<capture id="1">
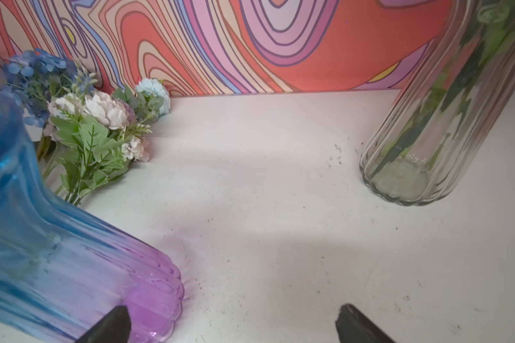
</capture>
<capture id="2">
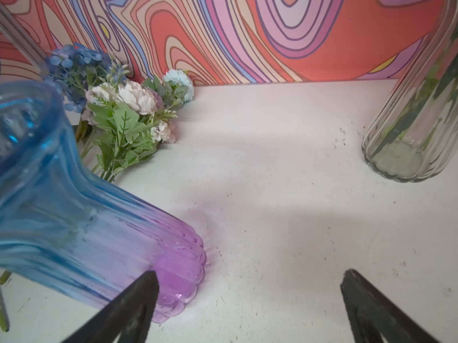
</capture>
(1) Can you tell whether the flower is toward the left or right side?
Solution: left
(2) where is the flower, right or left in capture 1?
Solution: left
